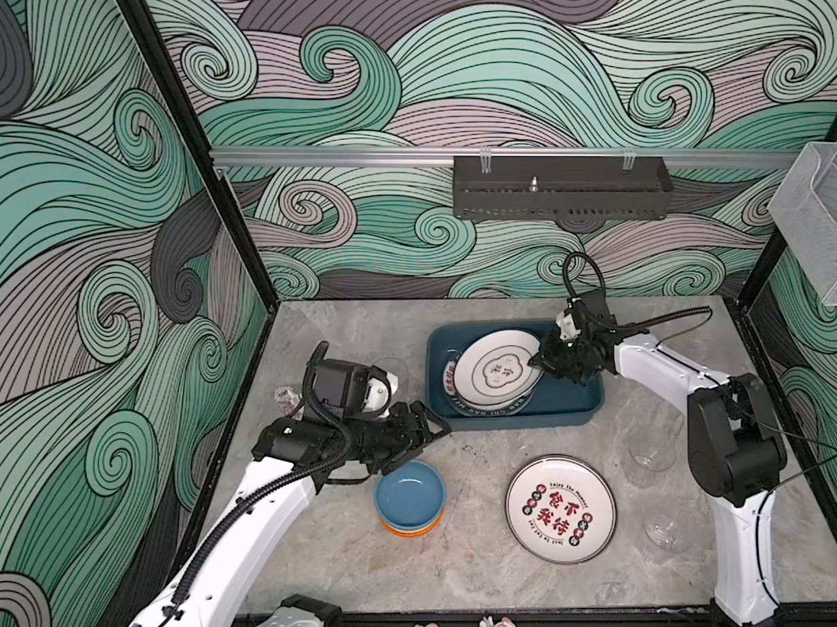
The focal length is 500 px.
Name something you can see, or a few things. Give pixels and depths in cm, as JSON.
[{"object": "orange shallow bowl", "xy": [408, 534], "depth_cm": 82.6}, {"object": "clear plastic cup", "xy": [665, 531], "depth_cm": 87.3}]
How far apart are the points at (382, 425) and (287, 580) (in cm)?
37.0
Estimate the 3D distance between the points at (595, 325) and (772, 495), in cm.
33.9
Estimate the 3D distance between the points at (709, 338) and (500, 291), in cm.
52.0
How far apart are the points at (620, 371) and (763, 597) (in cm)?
33.8
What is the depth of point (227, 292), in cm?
109.5
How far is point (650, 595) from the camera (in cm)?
80.8
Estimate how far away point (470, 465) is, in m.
0.95
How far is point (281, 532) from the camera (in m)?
0.50
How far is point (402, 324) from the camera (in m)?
1.21
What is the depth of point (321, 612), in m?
0.65
